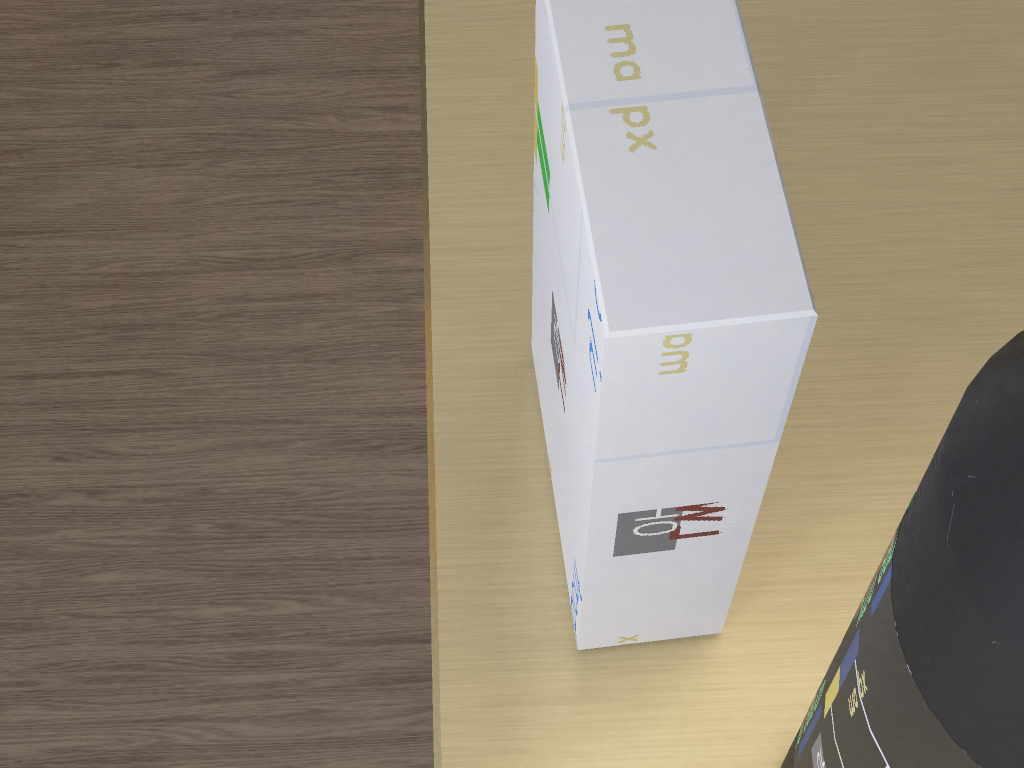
Let me check the distance from the spot at pixel (697, 618) to the box located at (659, 307).
15 cm
Estimate the true distance between the spot at pixel (840, 673) and the spot at pixel (379, 434).
110 cm
Out of the box located at (659, 307) and the spot at pixel (697, 618), which one is the farther away?
the spot at pixel (697, 618)
Is it the case that the spot at pixel (558, 517) is closer to the camera than the spot at pixel (840, 673)?
nope
Tell me if the spot at pixel (929, 48) is nearer to the camera than 70 cm.
yep
What's the camera's distance to the spot at pixel (103, 729)?
127 cm
What depth does the camera see the spot at pixel (676, 550) at?
37 cm
Say the depth of the spot at pixel (379, 434).
139 cm
